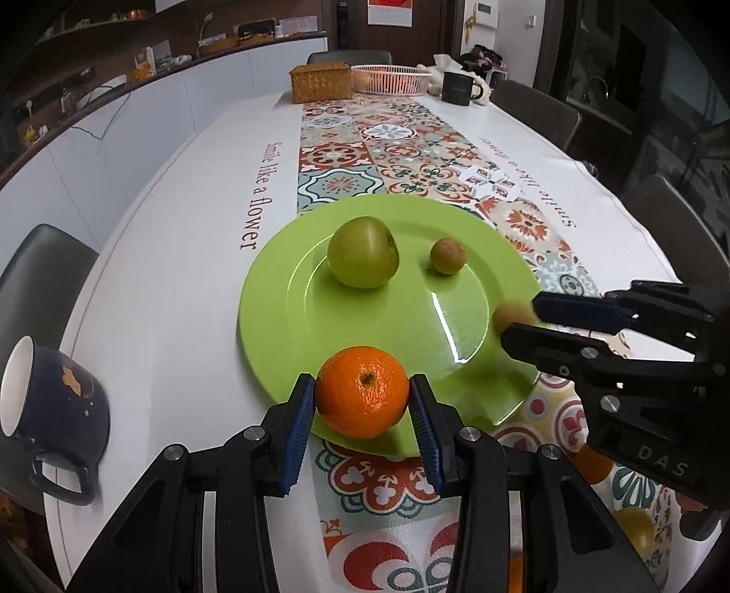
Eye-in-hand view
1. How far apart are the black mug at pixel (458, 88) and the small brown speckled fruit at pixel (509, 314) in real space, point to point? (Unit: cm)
75.0cm.
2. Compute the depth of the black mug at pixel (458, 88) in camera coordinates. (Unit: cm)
54.5cm.
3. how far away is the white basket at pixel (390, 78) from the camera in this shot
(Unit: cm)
56.2cm.
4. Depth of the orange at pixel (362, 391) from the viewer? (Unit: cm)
10.0cm.
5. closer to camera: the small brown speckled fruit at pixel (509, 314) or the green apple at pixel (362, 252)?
The small brown speckled fruit.
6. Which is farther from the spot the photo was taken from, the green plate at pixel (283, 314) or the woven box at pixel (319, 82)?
The woven box.
